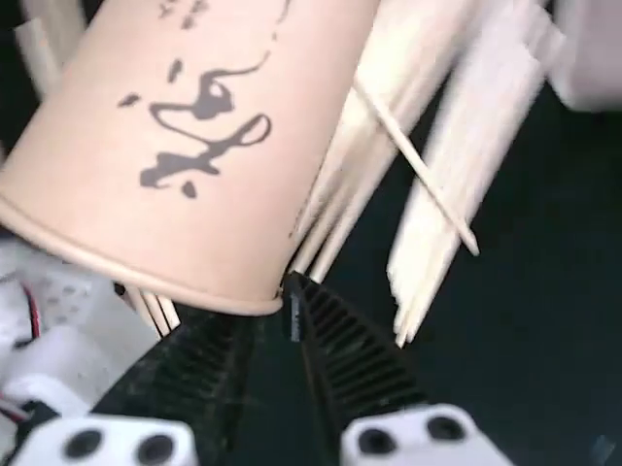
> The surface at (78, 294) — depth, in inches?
roughly 8.5 in
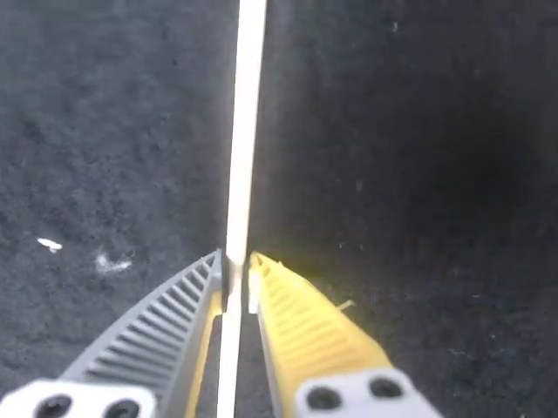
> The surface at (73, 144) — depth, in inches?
roughly 4.8 in
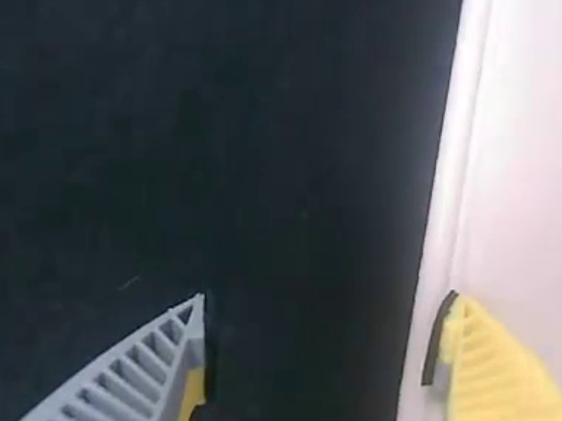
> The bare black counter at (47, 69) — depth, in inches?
roughly 7.3 in
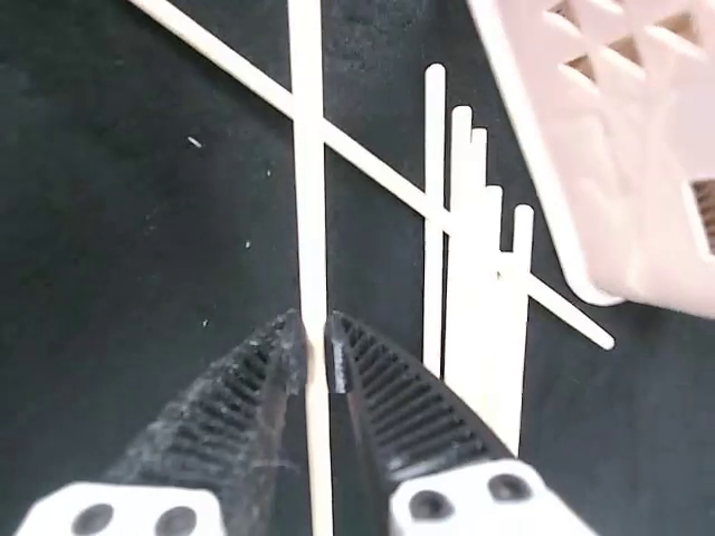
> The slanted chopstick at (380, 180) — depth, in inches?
roughly 6.3 in
